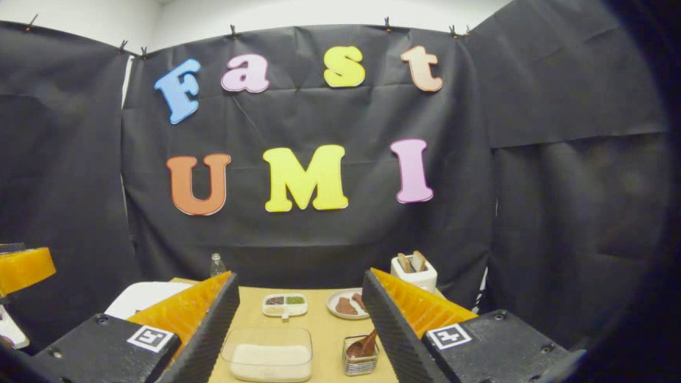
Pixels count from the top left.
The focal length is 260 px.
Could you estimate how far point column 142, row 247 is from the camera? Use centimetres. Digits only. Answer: 94.8
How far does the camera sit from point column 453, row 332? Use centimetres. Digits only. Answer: 7.0
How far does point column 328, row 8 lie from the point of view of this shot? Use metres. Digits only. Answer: 1.188
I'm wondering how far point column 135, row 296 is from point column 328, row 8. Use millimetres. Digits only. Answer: 1886
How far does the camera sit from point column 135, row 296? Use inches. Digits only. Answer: 18.2
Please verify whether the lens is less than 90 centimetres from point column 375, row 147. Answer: no
